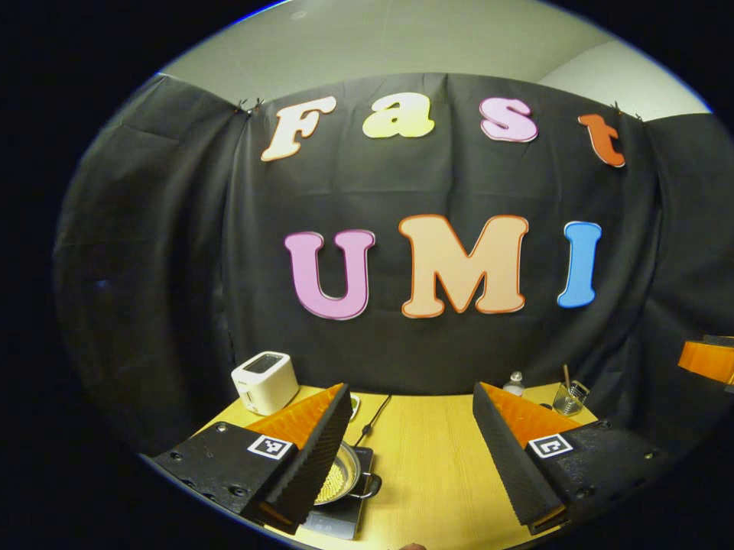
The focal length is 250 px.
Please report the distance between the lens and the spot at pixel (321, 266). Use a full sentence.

The camera sees the spot at pixel (321, 266) at a depth of 719 millimetres.

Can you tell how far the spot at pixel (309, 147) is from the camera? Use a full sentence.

From where the picture was taken, the spot at pixel (309, 147) is about 705 millimetres away.

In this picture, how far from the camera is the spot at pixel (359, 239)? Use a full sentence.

The spot at pixel (359, 239) appears at a camera distance of 673 millimetres.

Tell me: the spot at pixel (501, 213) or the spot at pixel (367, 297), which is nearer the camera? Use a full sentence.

The spot at pixel (501, 213) and the spot at pixel (367, 297) differ in depth, and the closer of them is the spot at pixel (501, 213).

